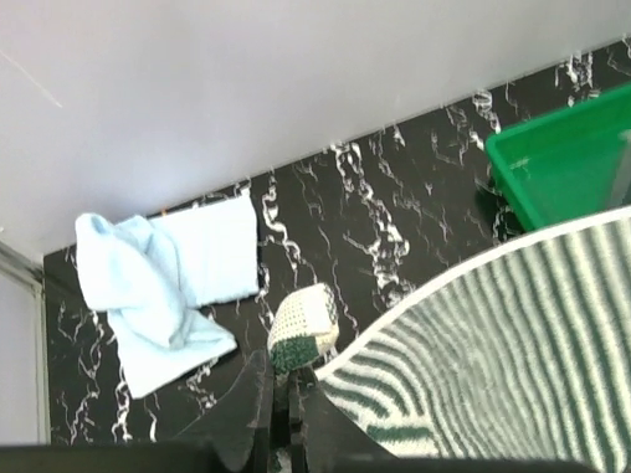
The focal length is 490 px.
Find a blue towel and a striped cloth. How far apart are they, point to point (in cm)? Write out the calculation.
Blue towel: pixel (147, 272), depth ≈ 62.8 cm
Striped cloth: pixel (542, 350), depth ≈ 18.2 cm
Offset across the image ≈ 28.8 cm
Depth offset = 62.8 − 18.2 = 44.6 cm
Total distance = √(offset across the image² + depth offset²) = √(28.8² + 44.6²) = 53.1 cm
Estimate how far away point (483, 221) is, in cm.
62.9
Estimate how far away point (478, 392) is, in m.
0.185
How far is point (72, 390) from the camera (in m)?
0.667
